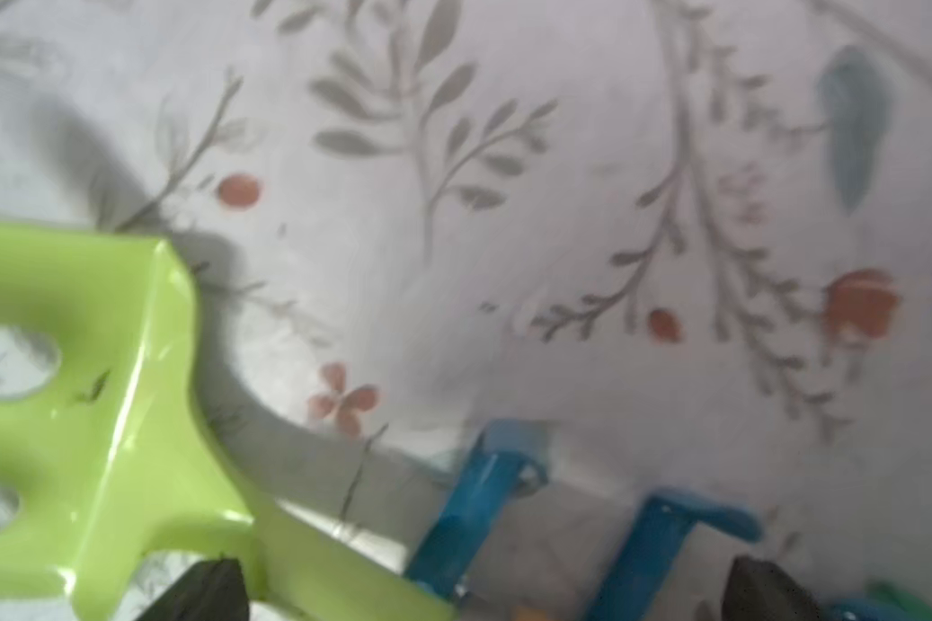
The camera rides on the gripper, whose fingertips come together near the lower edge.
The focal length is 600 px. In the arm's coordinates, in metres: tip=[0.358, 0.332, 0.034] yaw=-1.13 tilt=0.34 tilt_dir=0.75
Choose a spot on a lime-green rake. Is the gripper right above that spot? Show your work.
Lime-green rake: at (120, 472)
Where the gripper would land: (486, 601)
Offset right in the picture ≈ -0.067 m
Offset up in the picture ≈ 0.013 m
Picture right, in the arm's axes = (cos(yaw), sin(yaw)) = (cos(-1.13), sin(-1.13)) = (0.427, -0.904)
Picture up, in the arm's axes = (-sin(yaw), cos(yaw)) = (0.904, 0.427)
Move = offset right × picture right + offset up × picture up = -0.067 × (0.427, -0.904) + 0.013 × (0.904, 0.427) = (-0.017, 0.066) m
New position = tip + move = (0.358, 0.332) + (-0.017, 0.066) = (0.341, 0.398) m
Distance to move = √((-0.017)² + 0.066²) = 0.068 m
Lined up (within 0.02 m)? 0.068 ≥ 0.02, so no
